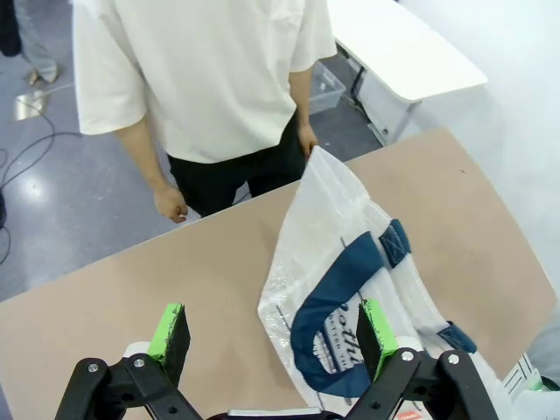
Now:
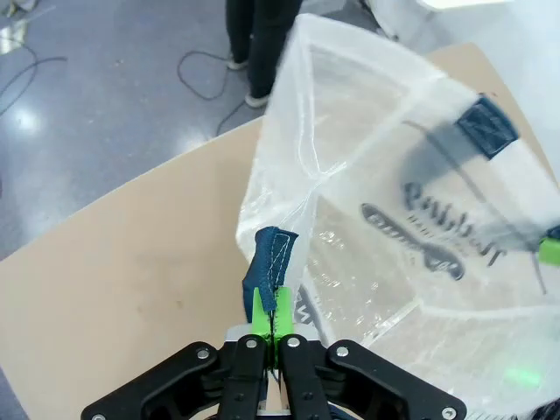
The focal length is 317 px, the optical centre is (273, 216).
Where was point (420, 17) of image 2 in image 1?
[402, 109]
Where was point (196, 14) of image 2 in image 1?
hidden
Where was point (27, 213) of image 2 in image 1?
[33, 273]
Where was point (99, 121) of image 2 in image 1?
[109, 199]
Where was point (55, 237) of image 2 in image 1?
[71, 283]
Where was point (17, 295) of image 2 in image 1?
[29, 327]
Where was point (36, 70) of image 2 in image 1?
[53, 141]
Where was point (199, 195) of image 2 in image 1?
[198, 260]
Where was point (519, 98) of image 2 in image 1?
[499, 175]
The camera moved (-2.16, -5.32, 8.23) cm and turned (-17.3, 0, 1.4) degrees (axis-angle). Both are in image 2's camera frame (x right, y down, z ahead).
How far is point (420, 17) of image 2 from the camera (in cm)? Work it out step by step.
Match in image 1: (402, 109)
Lens distortion: too large to triangulate
Depth ≈ 126.4 cm
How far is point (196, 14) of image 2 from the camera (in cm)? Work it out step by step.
Match in image 1: hidden, so can't triangulate
Depth ≈ 148.2 cm
